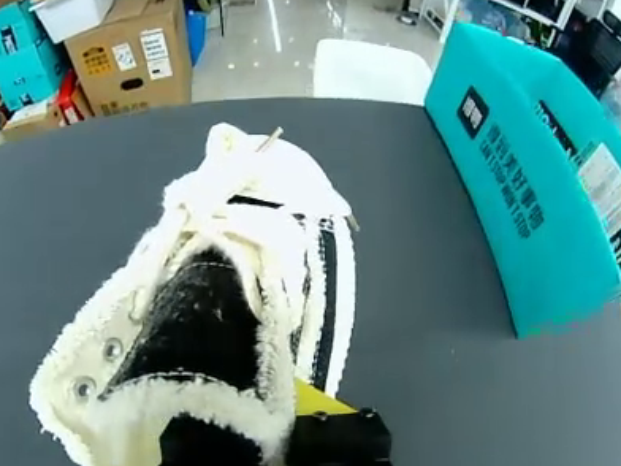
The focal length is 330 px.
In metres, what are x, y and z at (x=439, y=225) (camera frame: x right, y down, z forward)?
(0.139, -0.009, 0.340)

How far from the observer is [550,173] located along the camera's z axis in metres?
0.233

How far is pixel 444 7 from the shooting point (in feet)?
7.119

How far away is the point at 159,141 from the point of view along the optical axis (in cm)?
36.4

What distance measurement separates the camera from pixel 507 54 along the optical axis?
0.372m

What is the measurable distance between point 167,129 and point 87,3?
1.155 m

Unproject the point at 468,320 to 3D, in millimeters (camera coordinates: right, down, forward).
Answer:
(154, 81, 288)

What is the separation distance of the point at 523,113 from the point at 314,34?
2.234 metres

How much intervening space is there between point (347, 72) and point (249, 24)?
183.1 cm

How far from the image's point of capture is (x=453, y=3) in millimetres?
1974

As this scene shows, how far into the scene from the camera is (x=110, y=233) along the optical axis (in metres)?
0.293

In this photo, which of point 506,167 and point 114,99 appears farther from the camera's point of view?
point 114,99

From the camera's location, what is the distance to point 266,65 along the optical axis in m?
1.782

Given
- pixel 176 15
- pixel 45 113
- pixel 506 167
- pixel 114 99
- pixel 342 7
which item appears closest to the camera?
pixel 506 167

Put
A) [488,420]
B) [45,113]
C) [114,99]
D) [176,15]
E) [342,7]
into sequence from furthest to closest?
[342,7] > [114,99] > [176,15] > [45,113] > [488,420]

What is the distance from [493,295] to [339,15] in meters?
2.746

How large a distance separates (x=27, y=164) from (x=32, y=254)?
0.540ft

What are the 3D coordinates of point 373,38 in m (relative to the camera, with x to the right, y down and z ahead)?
(0.496, -1.425, 2.132)

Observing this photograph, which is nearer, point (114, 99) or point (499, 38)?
point (499, 38)

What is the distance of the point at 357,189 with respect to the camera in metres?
0.351

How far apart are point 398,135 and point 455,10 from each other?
2541mm

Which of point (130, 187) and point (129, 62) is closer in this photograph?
point (130, 187)

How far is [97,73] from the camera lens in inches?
44.26
